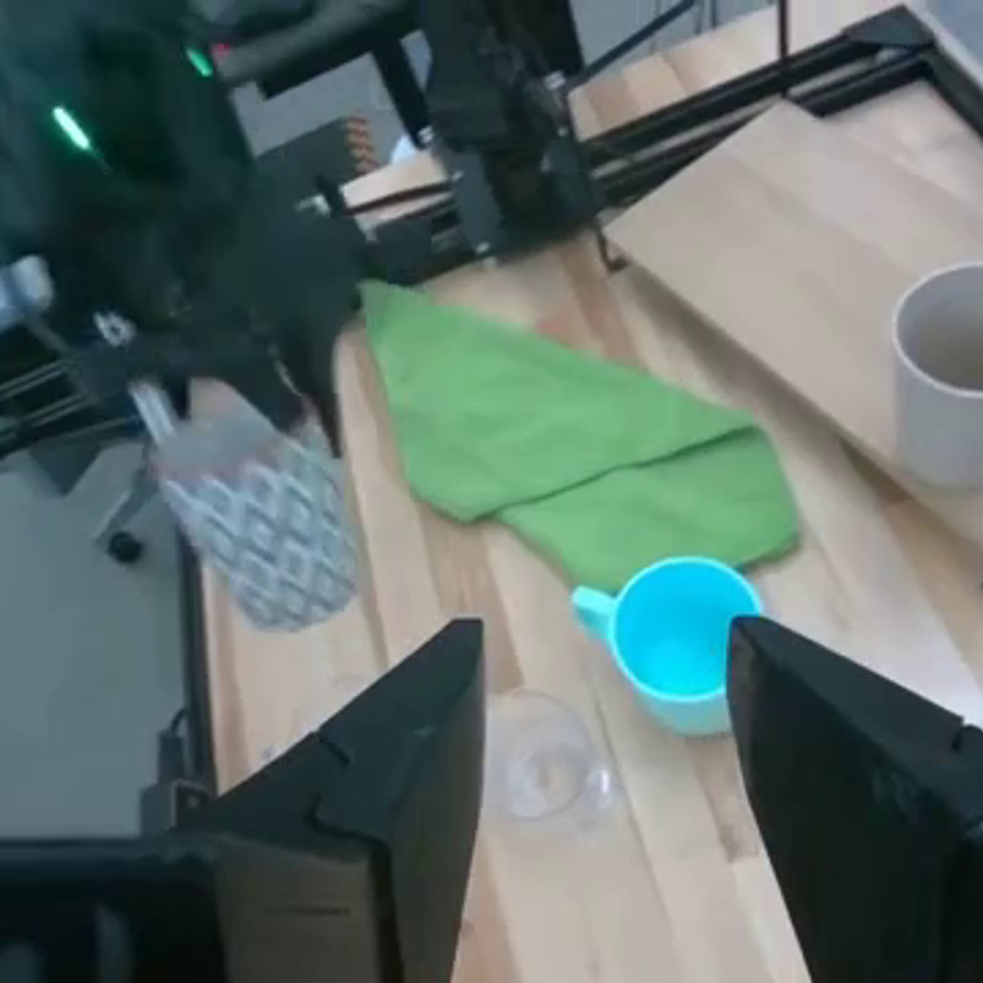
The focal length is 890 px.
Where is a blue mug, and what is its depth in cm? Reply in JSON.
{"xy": [662, 626], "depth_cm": 54.2}
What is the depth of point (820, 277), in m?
0.649
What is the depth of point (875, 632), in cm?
55.6
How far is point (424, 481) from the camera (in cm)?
69.9
